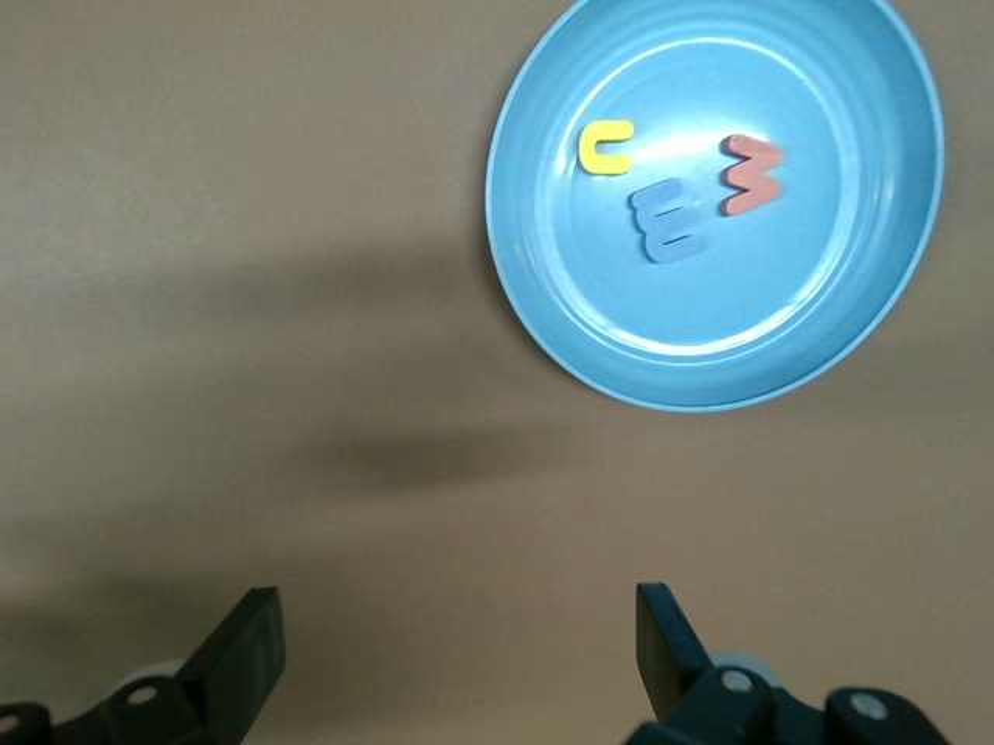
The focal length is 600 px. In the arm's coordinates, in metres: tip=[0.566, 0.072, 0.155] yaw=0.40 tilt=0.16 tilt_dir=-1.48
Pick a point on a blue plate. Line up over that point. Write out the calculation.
Blue plate: pixel (716, 169)
Where the gripper would land: (491, 408)
Offset right in the picture ~ 0.107 m
Offset up in the picture ~ 0.118 m
Picture right, in the arm's axes = (cos(yaw), sin(yaw)) = (cos(0.40), sin(0.40)) = (0.921, 0.389)
Picture up, in the arm's axes = (-sin(yaw), cos(yaw)) = (-0.389, 0.921)
Move = offset right * picture right + offset up * picture up = 0.107 * (0.921, 0.389) + 0.118 * (-0.389, 0.921) = (0.053, 0.150) m
New position = tip + move = (0.566, 0.072) + (0.053, 0.150) = (0.619, 0.222) m
Distance to move = sqrt(0.053**2 + 0.150**2) = 0.159 m
Lined up already (within 0.02 m)? 0.159 >= 0.02, so no
